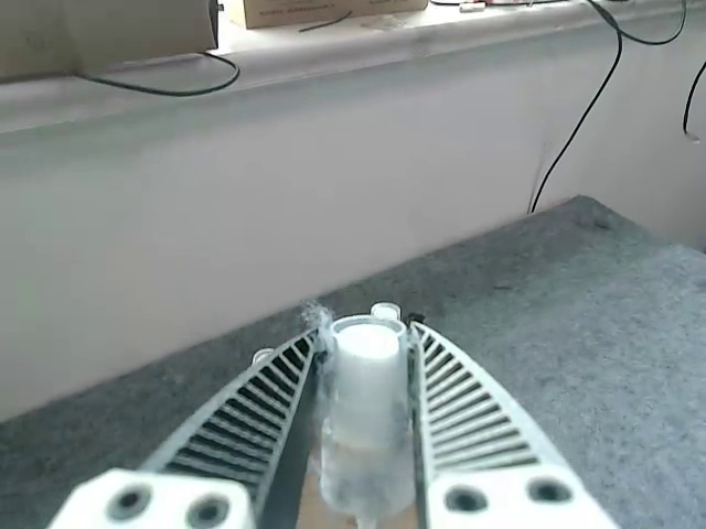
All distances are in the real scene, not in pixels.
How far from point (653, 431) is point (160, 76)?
0.443 meters

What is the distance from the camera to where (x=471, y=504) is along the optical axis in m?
0.074

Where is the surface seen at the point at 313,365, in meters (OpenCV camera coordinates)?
(-0.009, 0.025, 0.120)

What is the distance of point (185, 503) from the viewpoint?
0.234 ft

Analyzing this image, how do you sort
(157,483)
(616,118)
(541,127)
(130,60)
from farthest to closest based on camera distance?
(616,118) > (541,127) > (130,60) > (157,483)

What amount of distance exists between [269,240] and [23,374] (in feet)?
0.751

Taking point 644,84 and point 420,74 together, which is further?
point 644,84

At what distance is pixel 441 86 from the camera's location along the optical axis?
1.654ft

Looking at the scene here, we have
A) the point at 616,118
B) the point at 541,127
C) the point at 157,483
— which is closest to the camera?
the point at 157,483

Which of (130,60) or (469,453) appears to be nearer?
(469,453)

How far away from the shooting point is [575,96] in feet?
2.058

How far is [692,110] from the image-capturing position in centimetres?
80.0

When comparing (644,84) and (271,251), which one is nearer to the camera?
(271,251)

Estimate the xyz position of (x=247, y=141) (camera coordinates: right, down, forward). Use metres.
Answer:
(-0.088, -0.102, 0.419)

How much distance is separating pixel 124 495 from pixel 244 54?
0.340 m

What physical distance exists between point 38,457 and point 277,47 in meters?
0.366

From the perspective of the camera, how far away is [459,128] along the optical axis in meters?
0.543

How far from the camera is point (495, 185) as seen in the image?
621 mm

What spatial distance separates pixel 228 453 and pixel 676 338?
19.92 inches

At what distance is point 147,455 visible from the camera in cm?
38.8

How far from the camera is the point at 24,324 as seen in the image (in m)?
0.386

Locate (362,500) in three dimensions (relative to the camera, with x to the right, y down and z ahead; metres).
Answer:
(0.002, 0.057, 0.120)

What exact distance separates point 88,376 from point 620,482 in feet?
1.415
